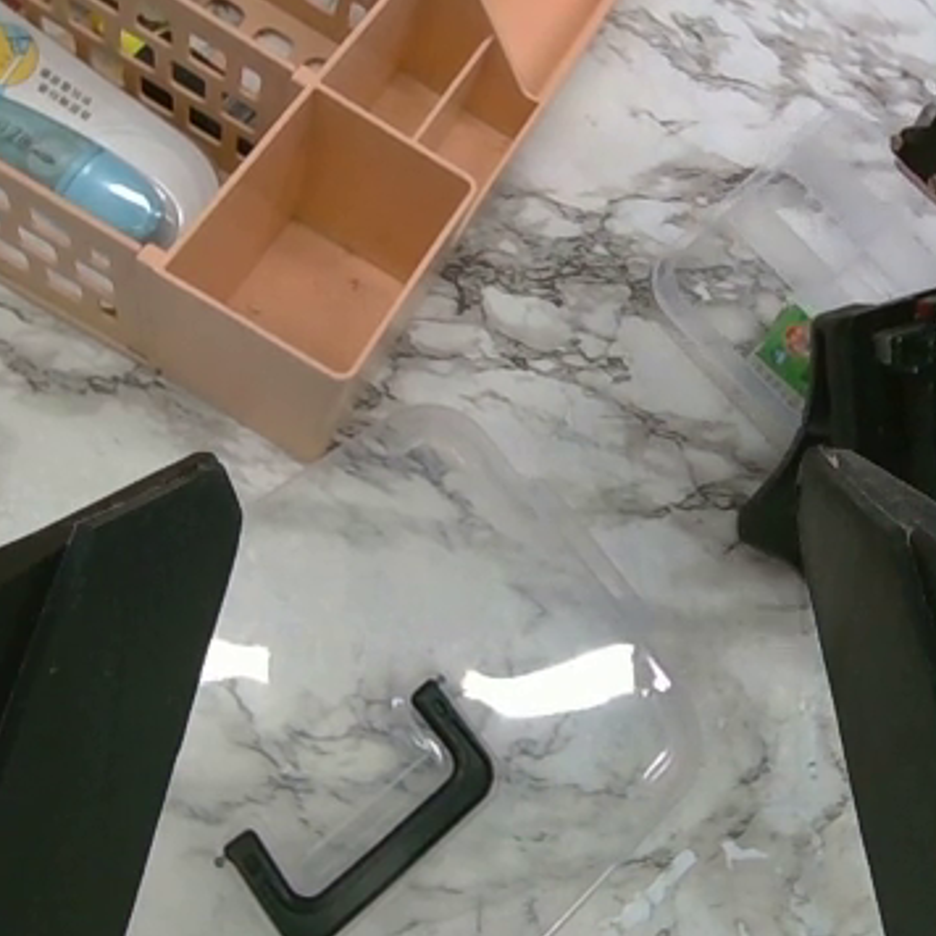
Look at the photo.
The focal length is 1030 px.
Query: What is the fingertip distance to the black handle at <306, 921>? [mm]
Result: It's 221 mm.
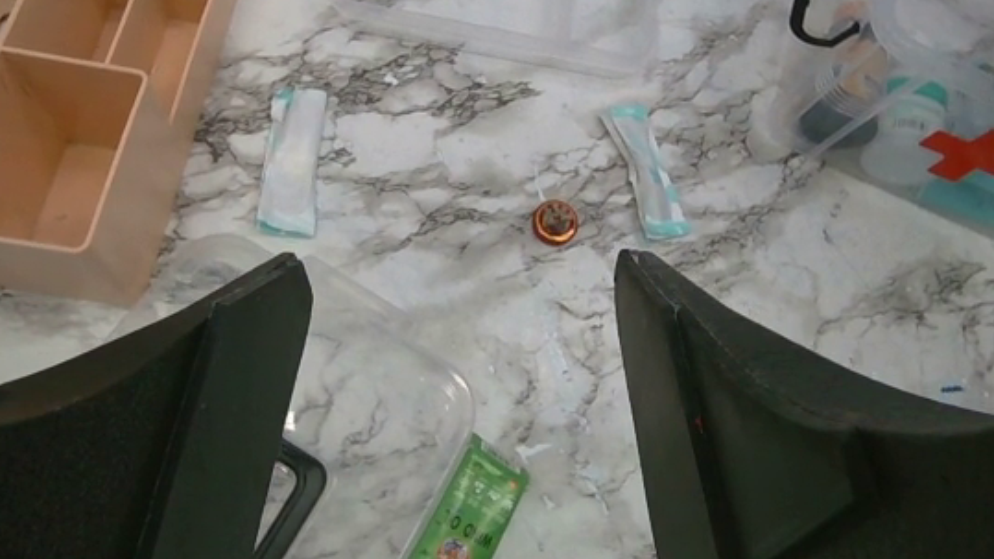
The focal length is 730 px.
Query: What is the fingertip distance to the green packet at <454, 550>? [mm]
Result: It's 225 mm.
